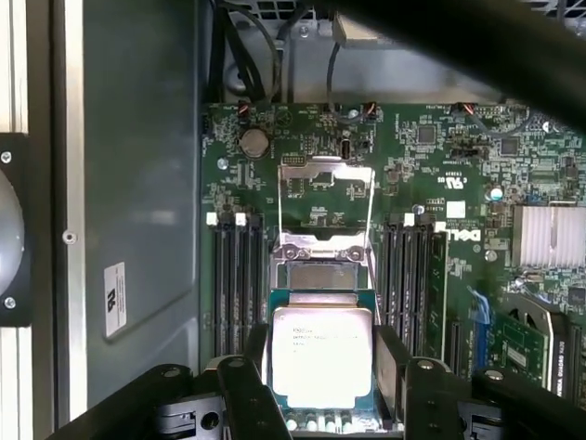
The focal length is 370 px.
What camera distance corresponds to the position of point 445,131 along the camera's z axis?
0.852ft

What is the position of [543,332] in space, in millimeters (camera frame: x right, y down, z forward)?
(137, 62, 197)

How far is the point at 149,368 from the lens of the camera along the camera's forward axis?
19.7 cm

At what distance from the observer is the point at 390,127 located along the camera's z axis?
262mm

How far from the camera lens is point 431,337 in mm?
252

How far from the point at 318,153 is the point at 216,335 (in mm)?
153

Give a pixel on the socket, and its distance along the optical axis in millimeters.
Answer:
[321, 276], 265 millimeters

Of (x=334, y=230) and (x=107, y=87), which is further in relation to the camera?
(x=334, y=230)

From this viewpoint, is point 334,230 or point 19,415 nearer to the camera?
point 334,230

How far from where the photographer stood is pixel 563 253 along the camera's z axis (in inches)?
9.87

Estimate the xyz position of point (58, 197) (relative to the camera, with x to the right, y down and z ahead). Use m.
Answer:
(-0.079, -0.008, 0.122)

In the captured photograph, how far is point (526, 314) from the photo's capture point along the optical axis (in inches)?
8.46

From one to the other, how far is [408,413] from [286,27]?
10.49 inches

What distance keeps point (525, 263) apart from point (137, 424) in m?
0.256

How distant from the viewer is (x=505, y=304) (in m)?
0.237

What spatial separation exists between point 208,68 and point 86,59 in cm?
17.0

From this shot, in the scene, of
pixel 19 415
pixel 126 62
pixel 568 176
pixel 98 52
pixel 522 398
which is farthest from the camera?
pixel 19 415

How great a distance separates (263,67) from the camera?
0.924ft

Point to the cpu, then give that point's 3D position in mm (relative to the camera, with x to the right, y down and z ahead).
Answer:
[321,353], at (12, 54, 149)
